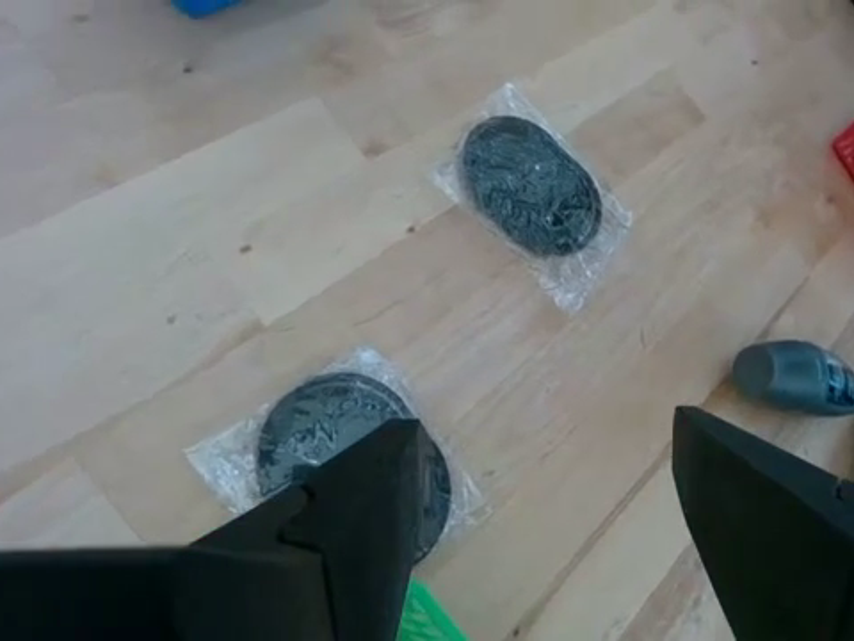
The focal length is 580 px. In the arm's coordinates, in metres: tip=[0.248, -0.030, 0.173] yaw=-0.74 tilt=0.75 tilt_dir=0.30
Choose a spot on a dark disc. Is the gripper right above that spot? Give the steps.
Dark disc: at (532, 189)
Going straight down, the gripper lands at: (347, 467)
Error right in the picture ≈ 0.099 m
Error up in the picture ≈ 0.165 m
Picture right, in the arm's axes = (cos(yaw), sin(yaw)) = (cos(-0.74), sin(-0.74)) = (0.738, -0.674)
Picture up, in the arm's axes = (-sin(yaw), cos(yaw)) = (0.674, 0.738)
Move = error right * picture right + error up * picture up = 0.099 * (0.738, -0.674) + 0.165 * (0.674, 0.738) = (0.184, 0.055) m
Target = tip + move = (0.248, -0.030) + (0.184, 0.055) = (0.432, 0.025) m
Length of the move = sqrt(0.184^2 + 0.055^2) = 0.192 m
Lined up (within 0.02 m)? 0.192 >= 0.02, so no
